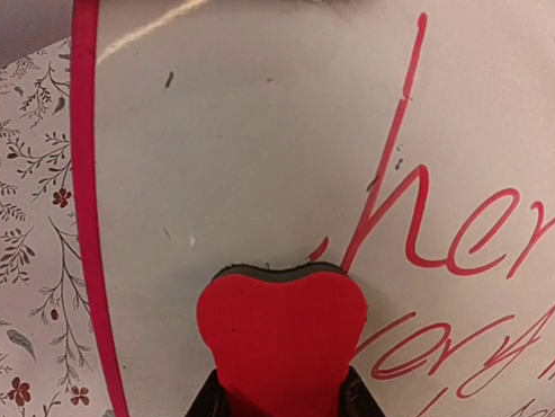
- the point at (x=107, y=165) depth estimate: 83 millimeters
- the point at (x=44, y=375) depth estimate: 216 millimeters
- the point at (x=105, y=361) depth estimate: 114 millimeters
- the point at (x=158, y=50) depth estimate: 73 millimeters
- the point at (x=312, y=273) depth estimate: 83 millimeters
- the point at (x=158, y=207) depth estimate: 89 millimeters
